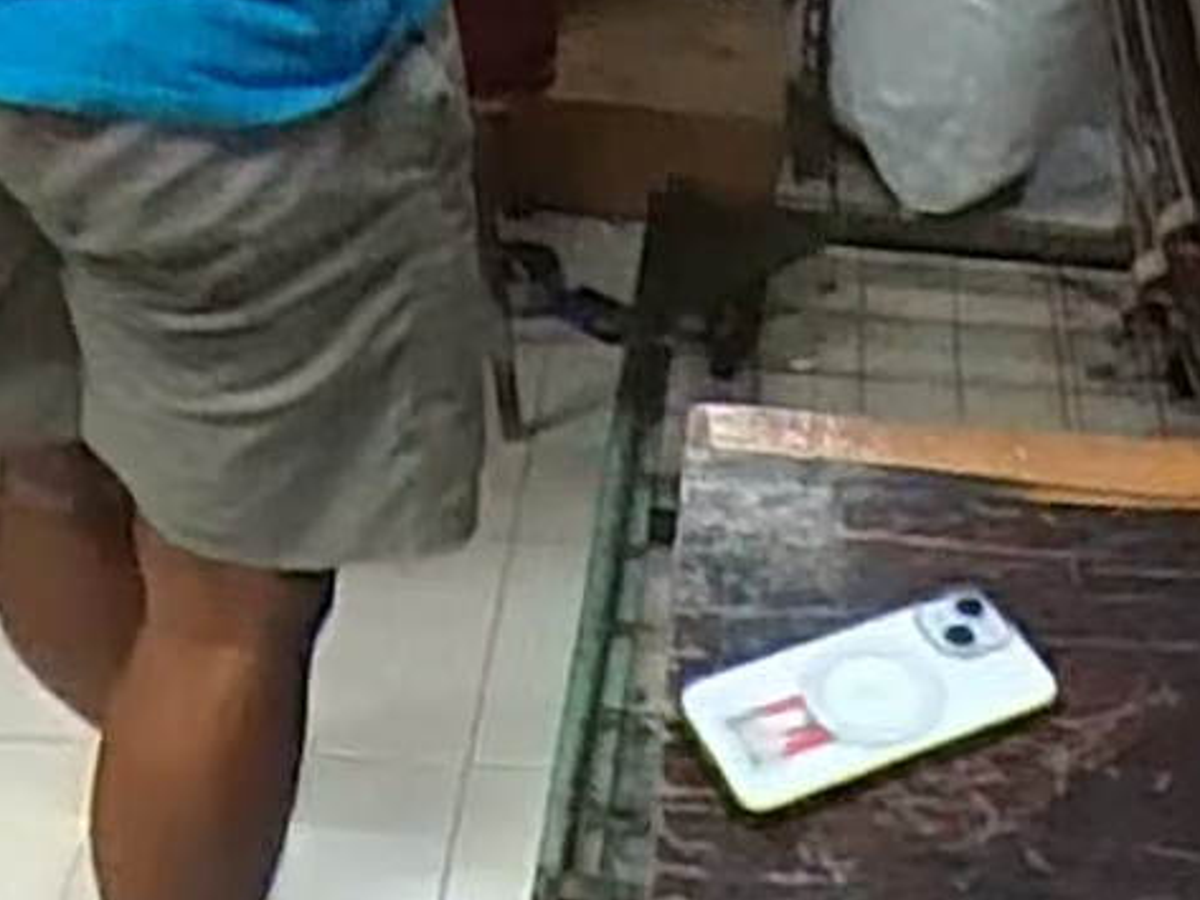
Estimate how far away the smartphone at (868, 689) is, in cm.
84.0
